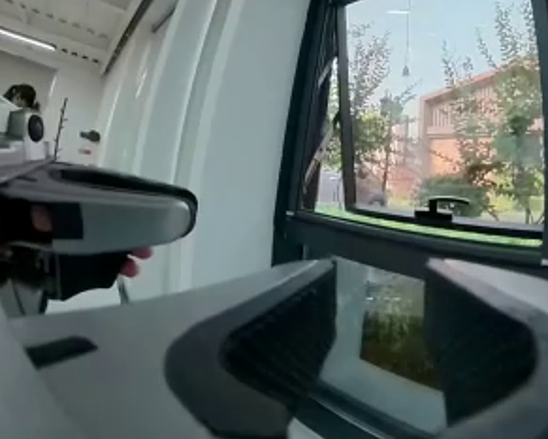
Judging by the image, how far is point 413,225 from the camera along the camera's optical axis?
0.811m

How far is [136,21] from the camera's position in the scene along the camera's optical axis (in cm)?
291.9

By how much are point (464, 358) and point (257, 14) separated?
2.852 feet

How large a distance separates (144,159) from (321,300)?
1528 millimetres

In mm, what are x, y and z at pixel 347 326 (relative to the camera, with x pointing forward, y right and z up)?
(1272, 294, -481)

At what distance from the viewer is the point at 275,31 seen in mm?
734

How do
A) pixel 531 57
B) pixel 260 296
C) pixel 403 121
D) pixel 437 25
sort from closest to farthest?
pixel 260 296 → pixel 531 57 → pixel 437 25 → pixel 403 121

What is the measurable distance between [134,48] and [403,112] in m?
3.127

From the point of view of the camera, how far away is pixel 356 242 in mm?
694

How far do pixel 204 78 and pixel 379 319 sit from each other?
55.65 inches

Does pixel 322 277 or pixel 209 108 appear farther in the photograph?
pixel 209 108

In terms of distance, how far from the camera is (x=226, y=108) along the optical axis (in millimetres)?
717

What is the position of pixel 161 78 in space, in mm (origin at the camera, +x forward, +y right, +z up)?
(1400, -623, 672)

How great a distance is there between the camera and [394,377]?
1.139 metres

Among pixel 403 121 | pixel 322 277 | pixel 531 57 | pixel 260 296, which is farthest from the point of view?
pixel 403 121

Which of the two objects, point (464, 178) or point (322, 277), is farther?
point (464, 178)

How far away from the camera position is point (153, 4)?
237.6cm

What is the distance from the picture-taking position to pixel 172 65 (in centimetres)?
141.0

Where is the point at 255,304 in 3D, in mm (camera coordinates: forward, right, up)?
(84, -6, -23)

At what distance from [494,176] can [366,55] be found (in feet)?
1.852

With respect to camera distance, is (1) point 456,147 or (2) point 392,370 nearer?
(1) point 456,147

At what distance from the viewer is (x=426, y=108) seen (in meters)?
0.674

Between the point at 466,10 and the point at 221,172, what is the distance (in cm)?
78.5
